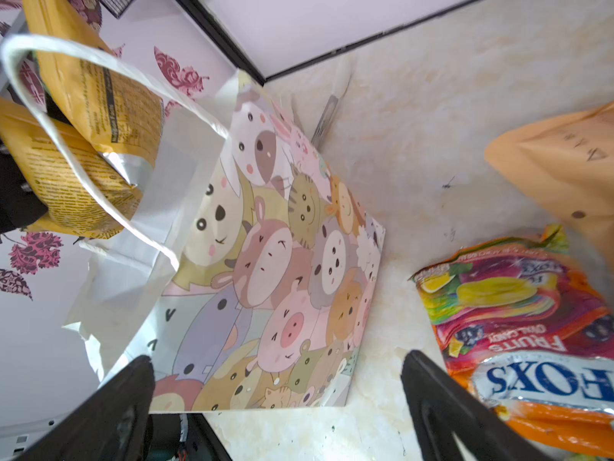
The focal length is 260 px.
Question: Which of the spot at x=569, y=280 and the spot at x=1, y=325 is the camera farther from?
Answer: spot at x=1, y=325

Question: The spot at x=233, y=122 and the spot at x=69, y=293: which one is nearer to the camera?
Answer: spot at x=233, y=122

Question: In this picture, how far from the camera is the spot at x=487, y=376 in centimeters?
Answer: 23.0

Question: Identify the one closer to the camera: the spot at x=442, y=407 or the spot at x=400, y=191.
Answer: spot at x=442, y=407

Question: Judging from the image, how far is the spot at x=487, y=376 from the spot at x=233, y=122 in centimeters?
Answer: 26.3

